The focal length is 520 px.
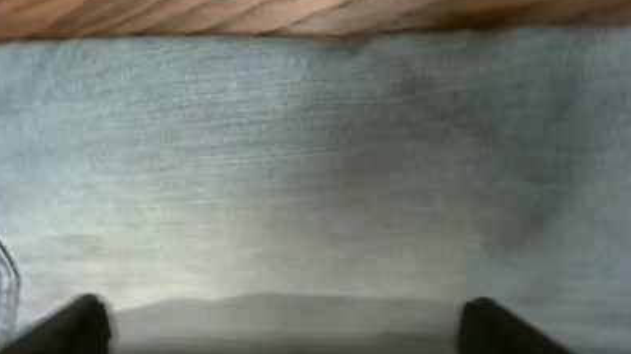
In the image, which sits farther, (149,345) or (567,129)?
(149,345)

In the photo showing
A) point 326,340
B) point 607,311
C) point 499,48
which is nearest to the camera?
point 499,48

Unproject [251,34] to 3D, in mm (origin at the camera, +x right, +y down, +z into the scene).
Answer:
(-24, -53, 188)

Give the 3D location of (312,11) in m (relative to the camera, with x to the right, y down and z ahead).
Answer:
(-0.001, -0.059, 0.181)

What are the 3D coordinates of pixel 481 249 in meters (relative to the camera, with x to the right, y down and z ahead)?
(0.063, 0.027, 0.205)

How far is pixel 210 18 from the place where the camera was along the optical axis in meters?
0.188

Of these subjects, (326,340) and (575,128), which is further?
(326,340)

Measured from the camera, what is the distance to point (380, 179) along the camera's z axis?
0.659 ft

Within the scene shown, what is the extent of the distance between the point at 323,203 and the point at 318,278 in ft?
0.115

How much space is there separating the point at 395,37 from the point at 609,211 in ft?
0.321

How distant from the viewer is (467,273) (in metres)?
0.210

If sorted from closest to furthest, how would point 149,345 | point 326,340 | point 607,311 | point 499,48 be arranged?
point 499,48 < point 607,311 < point 326,340 < point 149,345

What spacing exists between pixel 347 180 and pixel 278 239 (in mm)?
40

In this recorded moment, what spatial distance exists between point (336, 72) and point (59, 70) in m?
0.116

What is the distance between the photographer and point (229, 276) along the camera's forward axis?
0.231 metres

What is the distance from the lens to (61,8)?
7.73 inches

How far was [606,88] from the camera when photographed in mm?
175

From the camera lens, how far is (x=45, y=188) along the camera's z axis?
0.231 metres

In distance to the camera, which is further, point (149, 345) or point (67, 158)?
point (149, 345)

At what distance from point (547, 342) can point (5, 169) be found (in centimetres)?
23.5

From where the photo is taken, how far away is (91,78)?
20.6 cm

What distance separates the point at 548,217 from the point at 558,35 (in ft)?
0.216

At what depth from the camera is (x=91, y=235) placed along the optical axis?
236 millimetres
